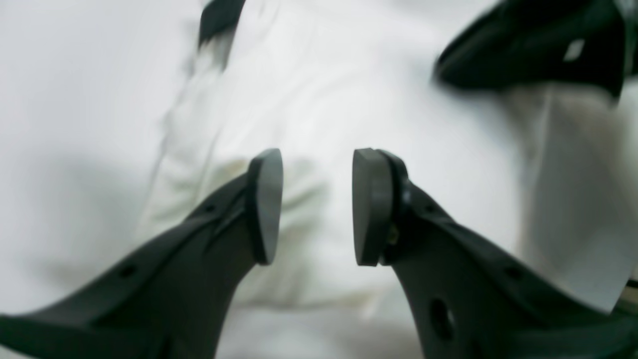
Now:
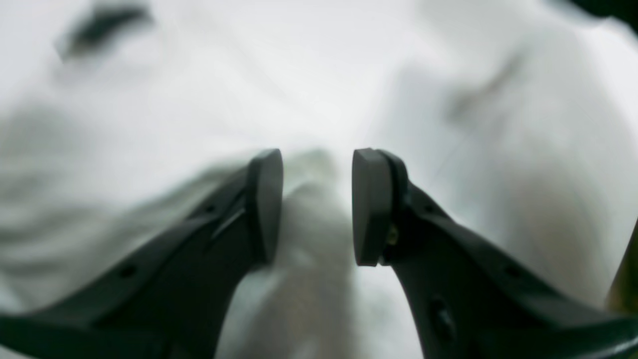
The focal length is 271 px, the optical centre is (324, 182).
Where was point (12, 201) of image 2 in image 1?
[184, 186]
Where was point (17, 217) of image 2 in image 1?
[189, 194]
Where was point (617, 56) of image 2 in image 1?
out of view
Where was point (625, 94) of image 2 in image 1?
out of view
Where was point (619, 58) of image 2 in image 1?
out of view
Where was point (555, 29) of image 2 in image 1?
out of view
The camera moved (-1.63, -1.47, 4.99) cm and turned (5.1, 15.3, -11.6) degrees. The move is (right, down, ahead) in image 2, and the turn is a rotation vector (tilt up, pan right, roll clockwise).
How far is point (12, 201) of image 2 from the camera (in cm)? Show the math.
Same point in image 1: (184, 186)
Lens distortion: too large to triangulate
Depth by eye ≈ 11.4 cm
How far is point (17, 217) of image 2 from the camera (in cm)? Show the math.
Same point in image 1: (189, 194)
Lens distortion: too large to triangulate
Depth by eye ≈ 11.4 cm
